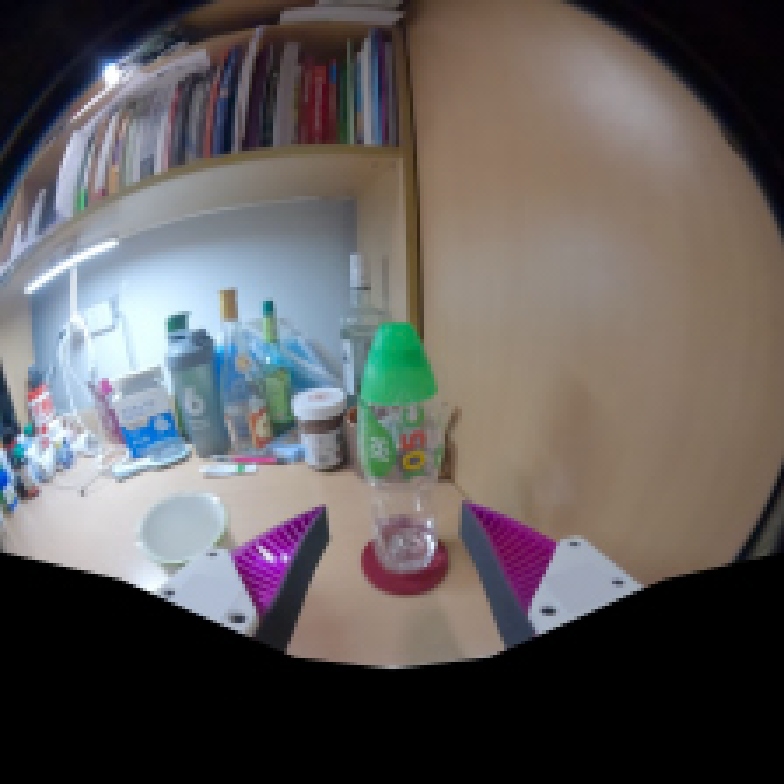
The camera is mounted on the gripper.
> How far is the green cap at 397,372 from me, looking through this camera?
a. 59.1 centimeters b. 34.0 centimeters c. 11.3 centimeters d. 19.6 centimeters
d
> Is the green cap at 397,372's width under 2 centimeters?
a. Yes b. No
b
